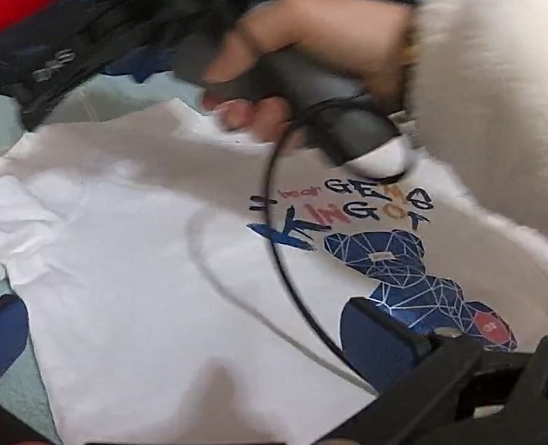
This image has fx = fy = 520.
1. Distance of the spot at 338,174 from the lens, in m? Digits only.
0.381
2. I'd like the distance from the camera to the spot at 220,331. In m, please. Digits only.
0.246
3. which one is more distant the spot at 160,240 or the spot at 317,13
spot at 160,240
4. How do the spot at 454,82 and the spot at 233,243 compare, which is closer to the camera?
spot at 454,82
